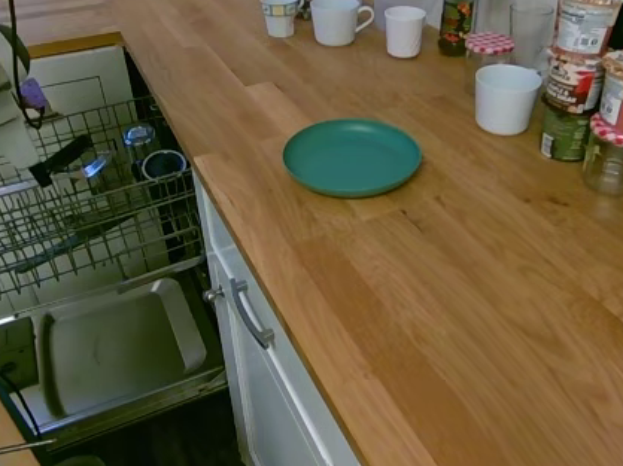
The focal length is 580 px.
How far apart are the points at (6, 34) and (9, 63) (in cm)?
4.0
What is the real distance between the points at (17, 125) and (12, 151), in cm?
4.0
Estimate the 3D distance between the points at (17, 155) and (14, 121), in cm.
5.3
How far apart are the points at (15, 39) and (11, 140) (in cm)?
16.0
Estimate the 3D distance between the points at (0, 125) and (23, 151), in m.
0.048
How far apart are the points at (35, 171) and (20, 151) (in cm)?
13.2
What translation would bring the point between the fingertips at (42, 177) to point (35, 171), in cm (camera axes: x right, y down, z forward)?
0.2, -1.1, -2.8
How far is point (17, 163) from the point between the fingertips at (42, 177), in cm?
14.9
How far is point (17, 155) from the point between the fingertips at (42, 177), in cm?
15.7
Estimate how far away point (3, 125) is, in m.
0.863
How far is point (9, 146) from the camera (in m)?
0.870
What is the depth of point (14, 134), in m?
0.868
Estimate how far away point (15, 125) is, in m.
0.868
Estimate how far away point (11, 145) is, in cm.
87.0
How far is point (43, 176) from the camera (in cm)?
101.8
